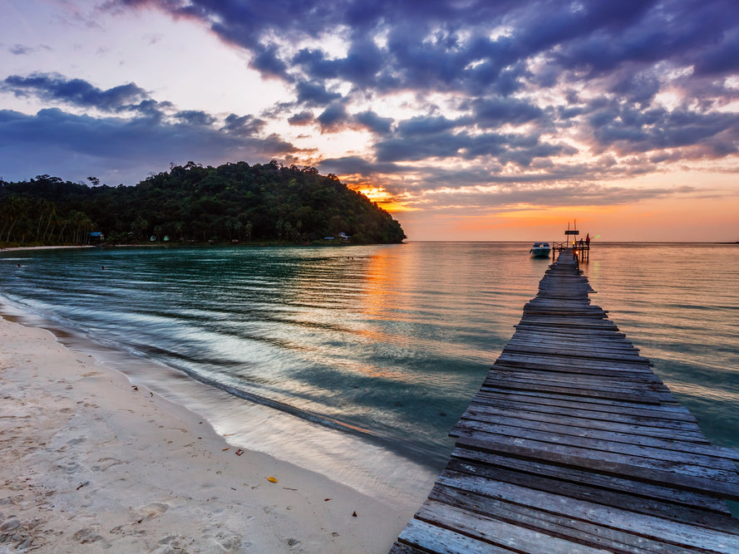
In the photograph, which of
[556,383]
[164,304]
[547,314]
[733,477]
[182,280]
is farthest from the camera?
[182,280]

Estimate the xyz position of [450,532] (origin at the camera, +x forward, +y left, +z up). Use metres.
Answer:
(3.10, -0.67, -2.12)

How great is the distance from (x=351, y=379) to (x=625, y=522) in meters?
7.05

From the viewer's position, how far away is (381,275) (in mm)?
40033

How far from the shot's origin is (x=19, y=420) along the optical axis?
19.1 ft

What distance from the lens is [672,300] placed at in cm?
2348

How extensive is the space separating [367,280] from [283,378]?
84.5ft

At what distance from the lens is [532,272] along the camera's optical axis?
46.3 meters

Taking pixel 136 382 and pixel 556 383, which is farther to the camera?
pixel 136 382

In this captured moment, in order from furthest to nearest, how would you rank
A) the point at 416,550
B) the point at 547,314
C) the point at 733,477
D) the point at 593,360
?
the point at 547,314 > the point at 593,360 > the point at 733,477 > the point at 416,550

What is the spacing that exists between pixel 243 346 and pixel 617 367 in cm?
1049

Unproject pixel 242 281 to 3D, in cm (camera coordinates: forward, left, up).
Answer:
(3262, 1125, -48)

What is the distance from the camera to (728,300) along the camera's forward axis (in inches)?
923

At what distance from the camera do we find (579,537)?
10.1 feet

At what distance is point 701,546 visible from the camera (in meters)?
3.01

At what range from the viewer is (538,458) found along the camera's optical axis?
4197 mm

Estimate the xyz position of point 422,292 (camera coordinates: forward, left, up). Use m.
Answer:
(27.04, -3.80, -1.18)

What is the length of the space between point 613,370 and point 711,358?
7.68m

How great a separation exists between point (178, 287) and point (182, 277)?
9117 mm

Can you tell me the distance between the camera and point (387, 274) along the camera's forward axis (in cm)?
4102

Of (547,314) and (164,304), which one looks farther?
(164,304)

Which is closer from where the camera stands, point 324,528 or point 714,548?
point 714,548

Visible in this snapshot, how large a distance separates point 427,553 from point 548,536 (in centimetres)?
103
